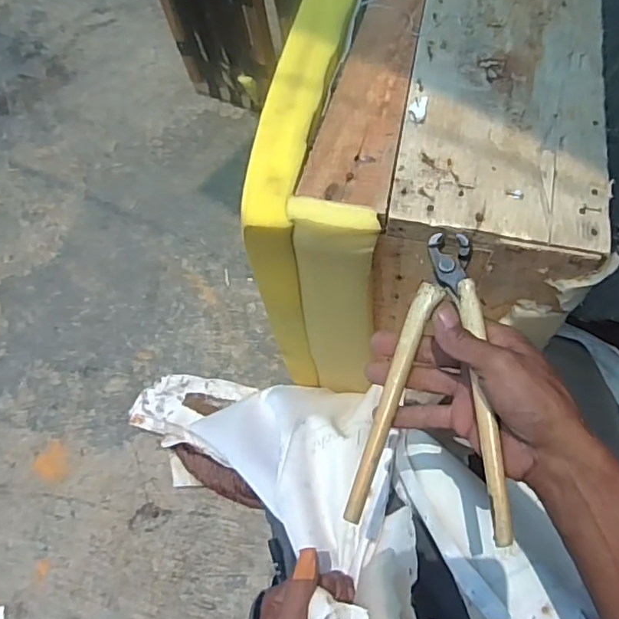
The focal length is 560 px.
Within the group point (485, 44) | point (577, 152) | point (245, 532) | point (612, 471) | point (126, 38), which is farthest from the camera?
point (126, 38)

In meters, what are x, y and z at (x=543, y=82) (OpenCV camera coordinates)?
(0.212, -0.205, 0.473)

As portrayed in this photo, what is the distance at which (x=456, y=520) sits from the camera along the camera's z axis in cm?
50.8

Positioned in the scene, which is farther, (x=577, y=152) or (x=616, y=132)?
(x=616, y=132)

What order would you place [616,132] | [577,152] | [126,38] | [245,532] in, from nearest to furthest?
[577,152] → [245,532] → [616,132] → [126,38]

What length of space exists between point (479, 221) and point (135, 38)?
3.554 feet

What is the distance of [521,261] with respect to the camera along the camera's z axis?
429mm

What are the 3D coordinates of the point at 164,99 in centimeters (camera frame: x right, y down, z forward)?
(-28.2, -42.4, 116.8)

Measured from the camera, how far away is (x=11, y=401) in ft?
3.043

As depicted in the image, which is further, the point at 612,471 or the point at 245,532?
the point at 245,532

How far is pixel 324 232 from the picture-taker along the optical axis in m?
0.430

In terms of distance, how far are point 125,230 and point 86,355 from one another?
0.233 meters

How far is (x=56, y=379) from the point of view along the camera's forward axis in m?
0.940

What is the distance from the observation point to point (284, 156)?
0.462m

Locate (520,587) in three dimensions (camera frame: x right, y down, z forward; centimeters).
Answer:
(18.7, 24.4, 47.9)

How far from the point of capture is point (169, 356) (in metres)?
0.942

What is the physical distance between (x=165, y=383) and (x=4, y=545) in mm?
288

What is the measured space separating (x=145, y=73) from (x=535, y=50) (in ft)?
3.016

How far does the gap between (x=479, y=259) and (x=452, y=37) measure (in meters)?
0.218

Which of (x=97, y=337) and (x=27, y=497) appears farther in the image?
(x=97, y=337)

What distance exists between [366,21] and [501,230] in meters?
0.264

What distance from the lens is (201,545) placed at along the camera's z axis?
32.18 inches

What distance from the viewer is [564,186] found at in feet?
1.397
